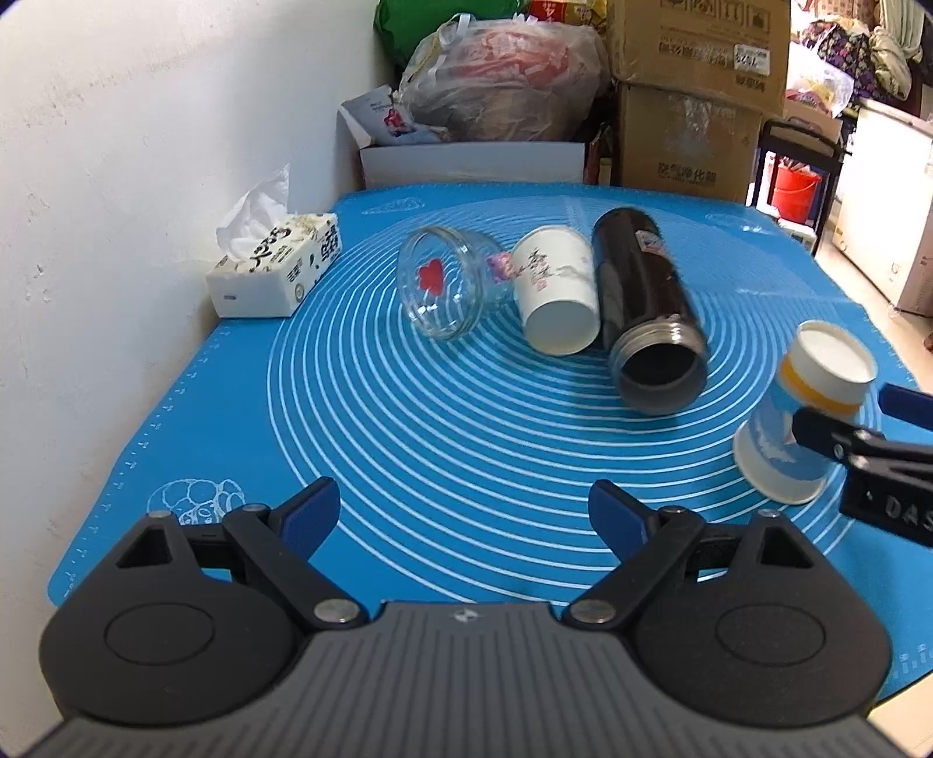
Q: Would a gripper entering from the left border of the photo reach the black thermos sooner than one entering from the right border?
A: No
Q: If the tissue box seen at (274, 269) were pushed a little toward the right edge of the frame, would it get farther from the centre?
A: No
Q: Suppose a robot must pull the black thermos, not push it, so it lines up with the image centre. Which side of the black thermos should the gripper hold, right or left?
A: Left
